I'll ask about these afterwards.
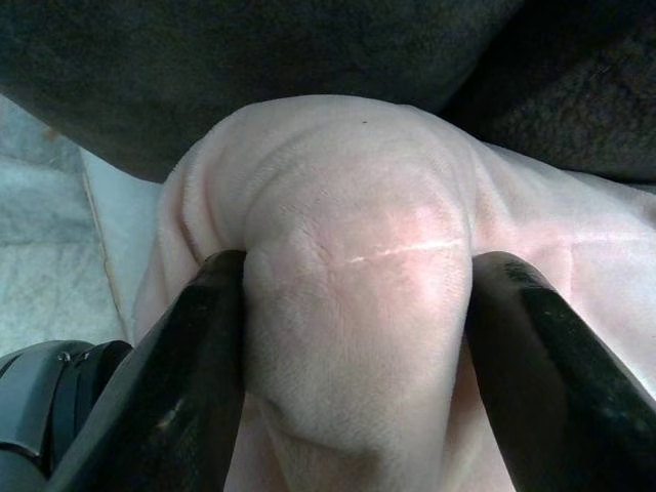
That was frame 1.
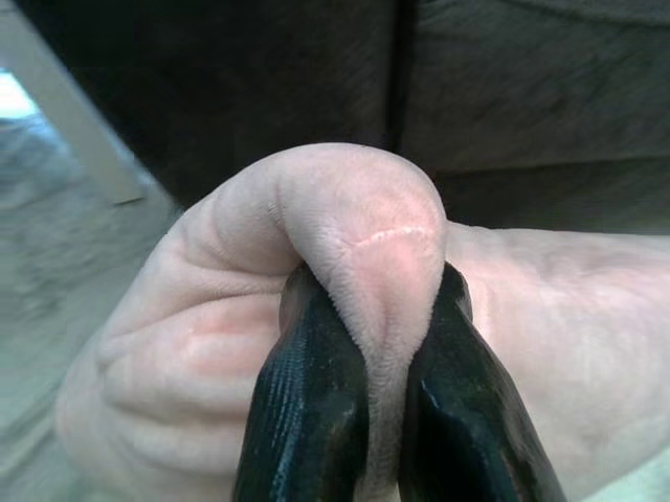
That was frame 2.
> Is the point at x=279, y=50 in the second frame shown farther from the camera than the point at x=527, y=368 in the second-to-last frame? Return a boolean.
true
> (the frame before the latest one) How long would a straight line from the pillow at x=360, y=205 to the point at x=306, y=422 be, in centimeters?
3.6
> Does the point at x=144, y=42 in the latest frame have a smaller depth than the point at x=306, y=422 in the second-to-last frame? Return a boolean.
false
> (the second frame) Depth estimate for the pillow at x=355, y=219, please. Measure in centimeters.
6.8
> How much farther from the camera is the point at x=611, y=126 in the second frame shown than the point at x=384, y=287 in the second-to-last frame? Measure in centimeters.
25.0
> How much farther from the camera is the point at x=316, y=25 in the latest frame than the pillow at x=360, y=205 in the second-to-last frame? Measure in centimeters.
18.1
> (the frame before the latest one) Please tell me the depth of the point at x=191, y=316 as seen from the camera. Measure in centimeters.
6.5
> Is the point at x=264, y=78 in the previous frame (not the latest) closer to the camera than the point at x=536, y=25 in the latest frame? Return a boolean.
true
